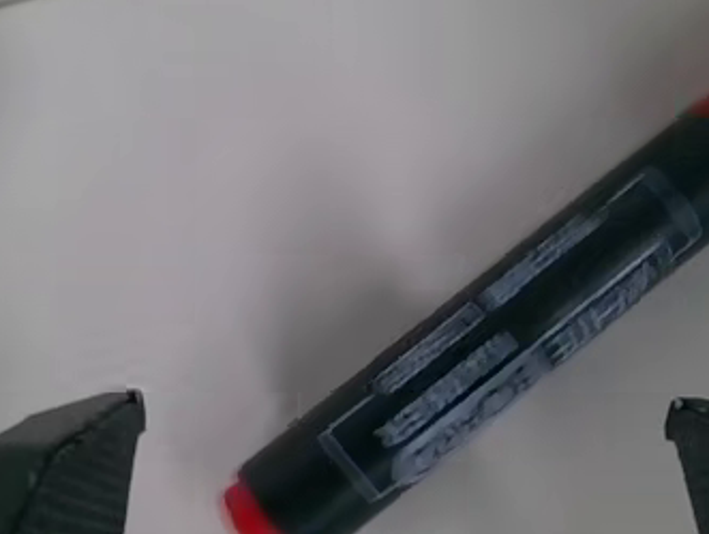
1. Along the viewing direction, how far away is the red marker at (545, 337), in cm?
Estimated at 12.0 cm.
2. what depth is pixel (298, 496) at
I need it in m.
Pixel (298, 496) sits about 0.116 m away.
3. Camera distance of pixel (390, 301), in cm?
The camera is 13.9 cm from pixel (390, 301).
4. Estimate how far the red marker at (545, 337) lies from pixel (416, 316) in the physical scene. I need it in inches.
Around 1.0 in.
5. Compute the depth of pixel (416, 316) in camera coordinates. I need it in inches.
I'd estimate 5.4 in.
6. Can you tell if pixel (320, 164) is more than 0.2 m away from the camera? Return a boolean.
False
